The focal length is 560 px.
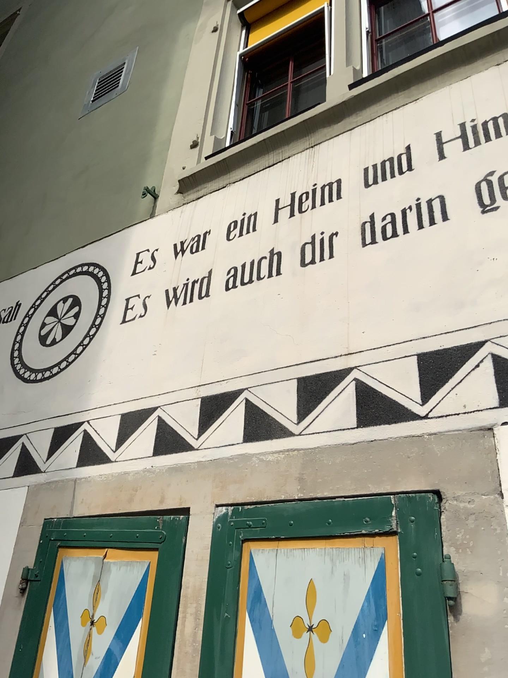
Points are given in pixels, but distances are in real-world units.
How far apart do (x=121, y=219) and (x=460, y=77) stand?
69.5 inches

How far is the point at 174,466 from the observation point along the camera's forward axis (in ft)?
6.55

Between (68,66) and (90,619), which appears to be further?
(68,66)

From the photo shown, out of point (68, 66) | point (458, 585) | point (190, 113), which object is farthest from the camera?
point (68, 66)

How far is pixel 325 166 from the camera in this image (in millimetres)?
2279

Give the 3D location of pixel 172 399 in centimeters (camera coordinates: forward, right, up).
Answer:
(215, -31, -26)

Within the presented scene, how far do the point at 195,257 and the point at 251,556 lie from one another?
4.27 ft

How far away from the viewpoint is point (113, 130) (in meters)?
3.59

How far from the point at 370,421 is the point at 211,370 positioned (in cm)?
68

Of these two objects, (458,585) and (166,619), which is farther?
(166,619)

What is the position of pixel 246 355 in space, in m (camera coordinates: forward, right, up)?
(2.05, -0.03, -0.08)

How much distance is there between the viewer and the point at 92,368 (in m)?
2.52

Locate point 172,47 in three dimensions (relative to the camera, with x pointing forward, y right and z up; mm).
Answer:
(3633, -521, 1827)

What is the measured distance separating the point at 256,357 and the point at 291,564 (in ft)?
2.33

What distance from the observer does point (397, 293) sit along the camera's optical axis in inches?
71.2

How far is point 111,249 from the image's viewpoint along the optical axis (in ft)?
9.59

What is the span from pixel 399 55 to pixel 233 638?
258cm

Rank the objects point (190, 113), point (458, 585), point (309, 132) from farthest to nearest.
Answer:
point (190, 113) > point (309, 132) > point (458, 585)

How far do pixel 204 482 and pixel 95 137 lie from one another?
8.78 feet

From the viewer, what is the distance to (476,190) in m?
1.79

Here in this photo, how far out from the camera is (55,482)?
7.53 ft

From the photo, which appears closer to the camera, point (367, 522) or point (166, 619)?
point (367, 522)

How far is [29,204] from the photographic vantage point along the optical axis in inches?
151
